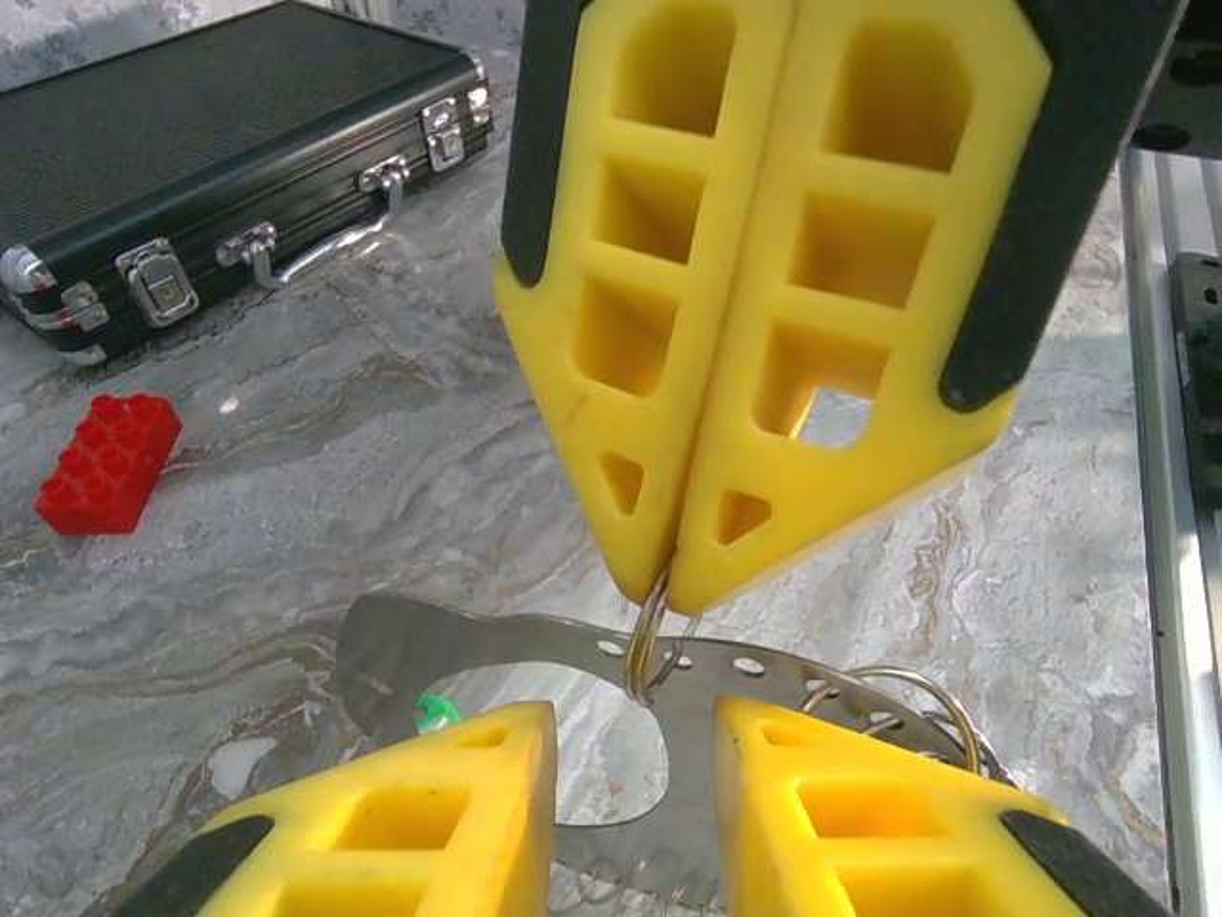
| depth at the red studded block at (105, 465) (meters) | 0.312 |
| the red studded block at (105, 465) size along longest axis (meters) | 0.067 |
